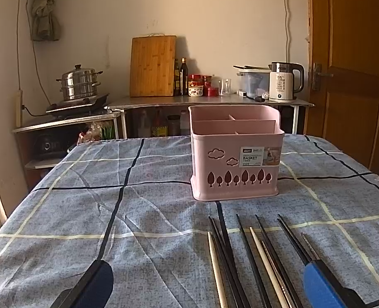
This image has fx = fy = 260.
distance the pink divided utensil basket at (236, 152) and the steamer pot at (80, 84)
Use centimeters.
136.5 centimeters

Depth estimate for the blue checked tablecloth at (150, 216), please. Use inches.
14.3 inches

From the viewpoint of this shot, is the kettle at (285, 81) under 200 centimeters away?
yep

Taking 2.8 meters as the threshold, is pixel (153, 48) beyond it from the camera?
nope

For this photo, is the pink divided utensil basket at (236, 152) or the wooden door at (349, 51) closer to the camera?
the pink divided utensil basket

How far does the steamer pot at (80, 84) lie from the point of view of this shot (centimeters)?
144.2 centimeters

